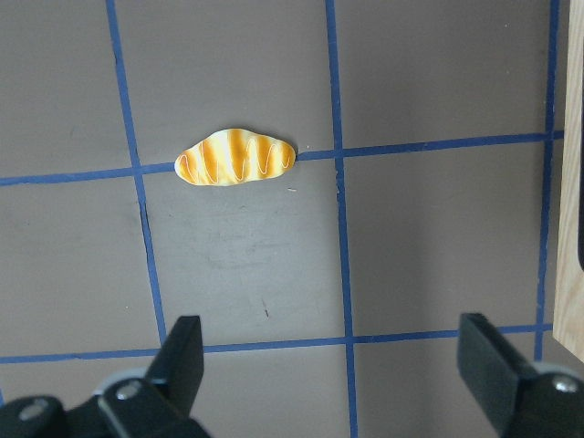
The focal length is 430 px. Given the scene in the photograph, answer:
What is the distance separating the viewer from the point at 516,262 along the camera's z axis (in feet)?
1.681

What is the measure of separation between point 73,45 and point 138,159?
0.140 metres

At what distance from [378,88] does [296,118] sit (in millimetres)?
96

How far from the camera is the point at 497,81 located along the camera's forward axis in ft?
1.532

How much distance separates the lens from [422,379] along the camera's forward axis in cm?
55.1

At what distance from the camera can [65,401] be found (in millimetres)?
572

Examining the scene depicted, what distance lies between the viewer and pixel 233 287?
1.738ft

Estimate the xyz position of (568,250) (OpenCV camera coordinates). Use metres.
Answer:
(0.268, 0.033, 0.425)

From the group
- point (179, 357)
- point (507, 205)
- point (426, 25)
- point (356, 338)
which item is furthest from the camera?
point (356, 338)

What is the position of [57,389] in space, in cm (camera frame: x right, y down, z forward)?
(-32.3, 23.0, 56.9)

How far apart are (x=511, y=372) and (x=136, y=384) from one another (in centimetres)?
9.2

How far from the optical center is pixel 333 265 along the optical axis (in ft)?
1.706

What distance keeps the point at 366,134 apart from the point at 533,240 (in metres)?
0.236

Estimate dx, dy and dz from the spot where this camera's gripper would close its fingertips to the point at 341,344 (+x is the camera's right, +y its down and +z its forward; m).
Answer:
(0.042, 0.123, 0.384)

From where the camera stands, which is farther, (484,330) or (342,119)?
(342,119)

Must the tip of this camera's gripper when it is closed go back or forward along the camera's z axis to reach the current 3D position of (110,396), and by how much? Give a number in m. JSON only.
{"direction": "back", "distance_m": 0.064}

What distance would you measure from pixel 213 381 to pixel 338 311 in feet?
0.631

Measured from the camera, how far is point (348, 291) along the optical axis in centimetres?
52.7

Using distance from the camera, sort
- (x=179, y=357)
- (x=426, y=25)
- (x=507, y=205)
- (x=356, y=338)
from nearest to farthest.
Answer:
(x=179, y=357) → (x=426, y=25) → (x=507, y=205) → (x=356, y=338)

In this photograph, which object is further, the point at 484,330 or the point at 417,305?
the point at 417,305

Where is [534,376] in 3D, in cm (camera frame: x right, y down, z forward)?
(5.8, 3.9, 10.6)

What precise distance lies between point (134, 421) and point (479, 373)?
0.095 meters

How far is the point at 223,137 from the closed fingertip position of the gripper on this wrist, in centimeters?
34.6

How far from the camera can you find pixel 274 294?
530mm

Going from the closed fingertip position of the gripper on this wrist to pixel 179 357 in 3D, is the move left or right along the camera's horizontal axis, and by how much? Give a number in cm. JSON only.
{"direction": "left", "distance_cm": 4.4}

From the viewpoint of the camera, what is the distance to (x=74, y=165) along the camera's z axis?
500 millimetres
